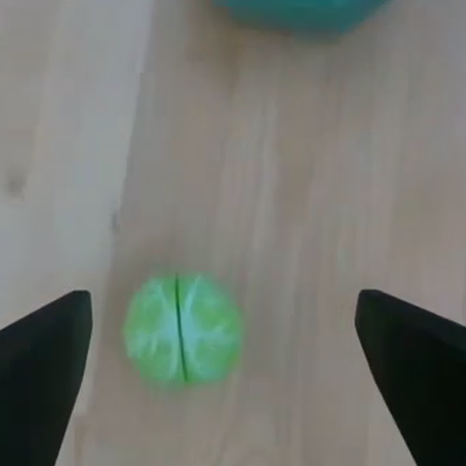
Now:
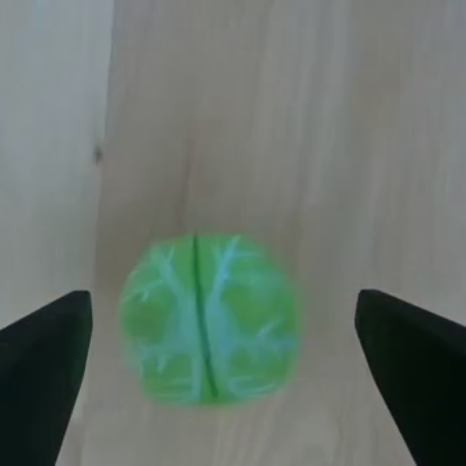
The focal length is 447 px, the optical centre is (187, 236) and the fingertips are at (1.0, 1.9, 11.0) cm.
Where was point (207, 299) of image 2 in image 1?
[182, 309]
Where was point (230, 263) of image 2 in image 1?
[197, 288]
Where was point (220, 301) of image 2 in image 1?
[190, 311]
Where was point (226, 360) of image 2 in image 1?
[193, 349]
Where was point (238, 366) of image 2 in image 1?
[201, 353]
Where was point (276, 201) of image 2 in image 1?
[229, 260]
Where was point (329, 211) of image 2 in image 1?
[264, 268]
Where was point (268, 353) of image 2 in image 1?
[221, 347]
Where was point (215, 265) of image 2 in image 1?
[188, 290]
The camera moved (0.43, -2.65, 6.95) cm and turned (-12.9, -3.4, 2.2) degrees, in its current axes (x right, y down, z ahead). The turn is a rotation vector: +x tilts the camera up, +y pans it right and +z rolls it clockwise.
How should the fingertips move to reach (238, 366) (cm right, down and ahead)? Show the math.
Same point in image 1: (201, 353)
Lens distortion: small
Corrected for the turn = (201, 353) rotated by (12.9, 3.4, -2.2) degrees = (229, 249)
Disparity in y = 249 - 366 = -117 px
Pixels from centre = 249 - 236 = 13 px
Depth = (focal length × move down - pixels from centre × move ahead) / disparity = (447 × (-2.65) - 13 × 6.95) / (-117) = (-1184.55 - 90.35) / (-117) = -1274.9 / (-117) = 10.9 cm
Right of the camera = (x - centre x) × depth / focal length = (238 - 187) × 10.9 / 447 = 1.2 cm
Down from the camera = (y - centre y) × depth / focal length = (366 - 236) × 10.9 / 447 = 3.2 cm
Offset = (right, down, depth) - fingertips = (1.2, 3.2, 10.9) - (1.0, 1.9, 11.0) = (0.2, 1.3, -0.1) cm
Would closing now pinch that exact spot? maybe
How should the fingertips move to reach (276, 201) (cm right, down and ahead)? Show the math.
Same point in image 1: (229, 260)
Lens distortion: small
Corrected for the turn = (229, 260) rotated by (12.9, 3.4, -2.2) degrees = (256, 156)
Disparity in y = 156 - 201 = -45 px
Pixels from centre = 156 - 236 = -80 px
Depth = (focal length × move down - pixels from centre × move ahead) / disparity = (447 × (-2.65) - (-80) × 6.95) / (-45) = (-1184.55 - (-556)) / (-45) = -628.55 / (-45) = 14.0 cm
Right of the camera = (x - centre x) × depth / focal length = (276 - 187) × 14.0 / 447 = 2.8 cm
Down from the camera = (y - centre y) × depth / focal length = (201 - 236) × 14.0 / 447 = -1.1 cm
Offset = (right, down, depth) - fingertips = (2.8, -1.1, 14.0) - (1.0, 1.9, 11.0) = (1.8, -3.0, 3.0) cm
Would closing now pinch that exact spot? no
